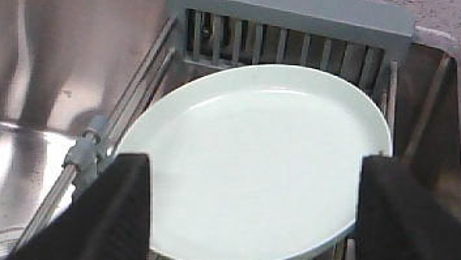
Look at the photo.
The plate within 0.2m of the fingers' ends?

No

